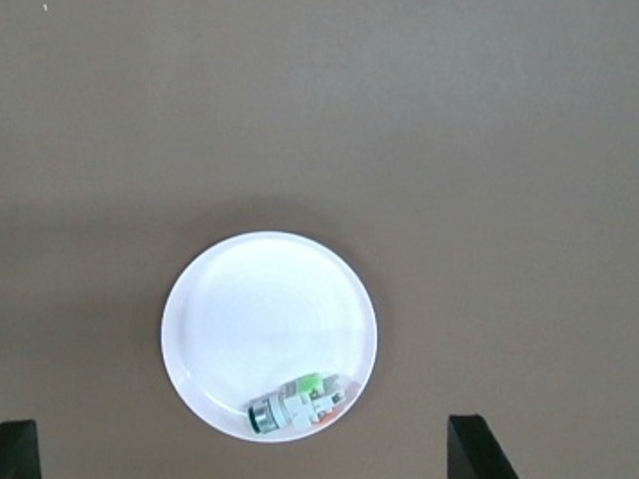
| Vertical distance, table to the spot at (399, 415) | 0.0 cm |
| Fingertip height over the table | 43.9 cm |
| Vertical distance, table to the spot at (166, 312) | 1.8 cm |
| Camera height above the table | 59.8 cm |
